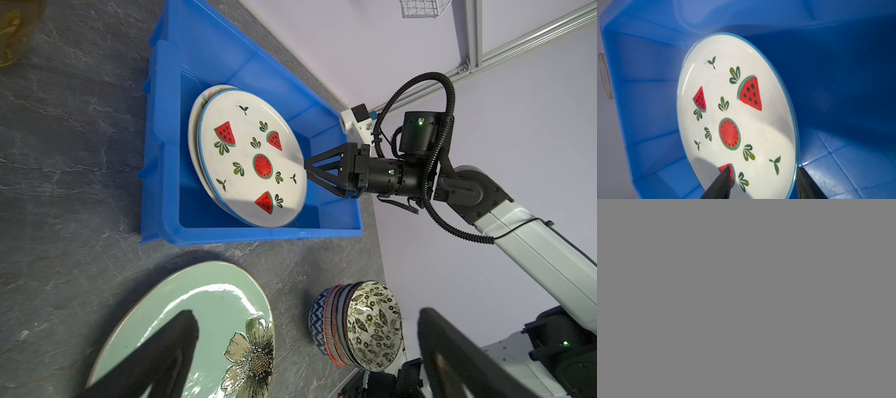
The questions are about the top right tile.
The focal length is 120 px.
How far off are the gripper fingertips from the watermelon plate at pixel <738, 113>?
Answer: 71 mm
